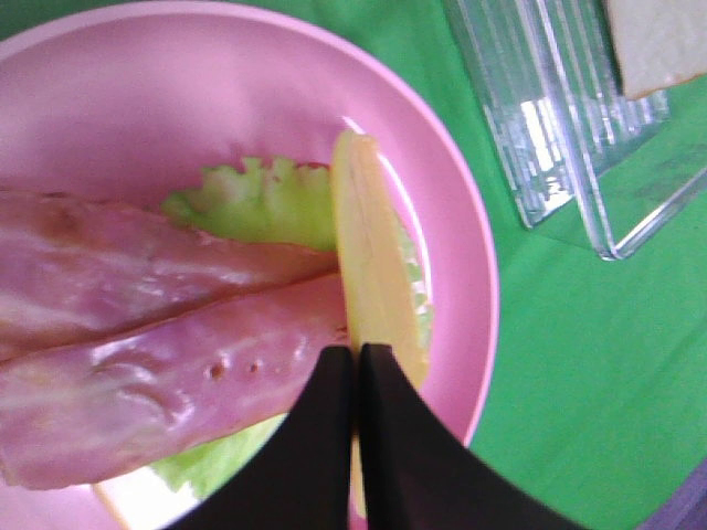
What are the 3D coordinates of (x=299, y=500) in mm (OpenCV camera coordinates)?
(-6, 31, 65)

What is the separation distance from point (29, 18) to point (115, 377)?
4.14 inches

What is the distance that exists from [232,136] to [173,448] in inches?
3.95

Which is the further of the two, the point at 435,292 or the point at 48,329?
the point at 435,292

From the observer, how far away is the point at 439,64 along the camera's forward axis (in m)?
0.232

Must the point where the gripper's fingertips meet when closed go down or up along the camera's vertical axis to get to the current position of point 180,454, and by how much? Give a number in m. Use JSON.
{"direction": "down", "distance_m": 0.033}

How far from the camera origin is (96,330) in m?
0.147

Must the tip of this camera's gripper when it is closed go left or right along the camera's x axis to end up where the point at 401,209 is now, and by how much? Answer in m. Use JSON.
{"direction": "right", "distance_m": 0.020}

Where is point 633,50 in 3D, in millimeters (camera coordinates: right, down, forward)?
(141, -95, 275)

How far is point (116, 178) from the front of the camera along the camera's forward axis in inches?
6.63

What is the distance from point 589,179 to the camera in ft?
0.719

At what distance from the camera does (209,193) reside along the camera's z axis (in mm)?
162

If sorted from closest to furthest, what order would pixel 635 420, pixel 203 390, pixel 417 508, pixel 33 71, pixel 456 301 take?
pixel 417 508 → pixel 33 71 → pixel 203 390 → pixel 456 301 → pixel 635 420

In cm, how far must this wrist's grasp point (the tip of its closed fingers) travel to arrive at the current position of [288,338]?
5.4

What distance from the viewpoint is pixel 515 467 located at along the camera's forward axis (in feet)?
0.932

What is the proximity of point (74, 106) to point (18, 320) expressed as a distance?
61 mm

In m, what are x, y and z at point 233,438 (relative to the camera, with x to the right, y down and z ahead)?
(-0.037, 0.063, 0.175)

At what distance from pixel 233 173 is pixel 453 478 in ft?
0.382

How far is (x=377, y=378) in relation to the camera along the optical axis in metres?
0.099

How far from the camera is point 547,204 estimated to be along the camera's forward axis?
270 millimetres

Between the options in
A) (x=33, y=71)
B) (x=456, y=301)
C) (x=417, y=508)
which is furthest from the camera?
(x=456, y=301)

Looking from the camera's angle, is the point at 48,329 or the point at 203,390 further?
the point at 203,390

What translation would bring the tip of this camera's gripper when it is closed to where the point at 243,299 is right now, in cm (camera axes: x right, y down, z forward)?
(-3.2, -1.4, 4.1)

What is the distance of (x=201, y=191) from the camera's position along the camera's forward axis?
0.534ft

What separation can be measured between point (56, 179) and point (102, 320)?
0.148 ft

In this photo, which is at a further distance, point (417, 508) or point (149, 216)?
point (149, 216)

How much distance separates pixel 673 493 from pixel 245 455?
329 mm
